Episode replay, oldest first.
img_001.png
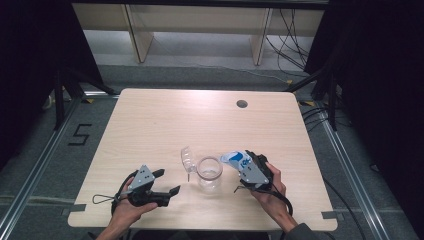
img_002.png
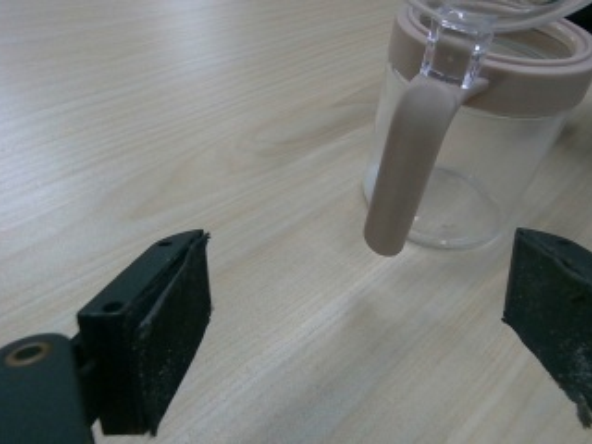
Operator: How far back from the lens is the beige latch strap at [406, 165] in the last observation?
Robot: 5.2 inches
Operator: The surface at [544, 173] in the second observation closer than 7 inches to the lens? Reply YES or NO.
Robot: NO
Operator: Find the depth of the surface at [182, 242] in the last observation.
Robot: 3.6 inches
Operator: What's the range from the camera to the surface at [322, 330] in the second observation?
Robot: 6.4 inches
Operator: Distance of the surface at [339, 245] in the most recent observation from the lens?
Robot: 7.7 inches
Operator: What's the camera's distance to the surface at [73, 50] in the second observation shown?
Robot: 12.9 inches
